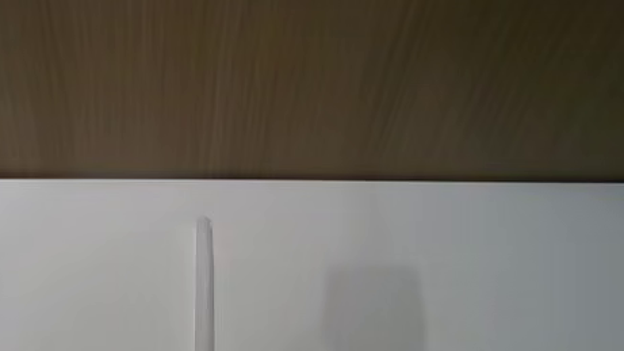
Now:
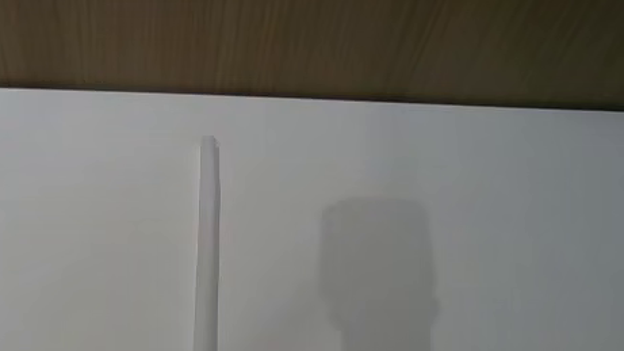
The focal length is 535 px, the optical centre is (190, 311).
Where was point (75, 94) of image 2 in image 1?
[83, 182]
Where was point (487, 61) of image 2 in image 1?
[449, 141]
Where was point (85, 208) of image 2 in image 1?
[95, 282]
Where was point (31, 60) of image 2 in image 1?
[45, 154]
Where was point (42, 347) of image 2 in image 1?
out of view
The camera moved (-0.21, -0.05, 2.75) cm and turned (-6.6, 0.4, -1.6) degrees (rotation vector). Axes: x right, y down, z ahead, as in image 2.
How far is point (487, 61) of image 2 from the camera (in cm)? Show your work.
Same point in image 1: (449, 141)
Lens distortion: small
Without the rotation = (449, 141) rotated by (6.6, -0.4, 1.6) degrees = (461, 79)
Disparity in x = 461 - 487 = -26 px
Pixels from centre = 461 - 190 = 271 px
Depth = (focal length * move right - pixels from centre * move ahead) / disparity = (535 * (-0.21) - 271 * 2.75) / (-26) = (-112.35 - 745.25) / (-26) = -857.6 / (-26) = 33.0 cm
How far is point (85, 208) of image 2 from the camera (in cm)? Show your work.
Same point in image 1: (95, 282)
Lens distortion: small
Without the rotation = (95, 282) rotated by (6.6, -0.4, 1.6) degrees = (92, 217)
Disparity in y = 217 - 208 = 9 px, too small to triangulate
Estimated depth ~ 24.4 cm
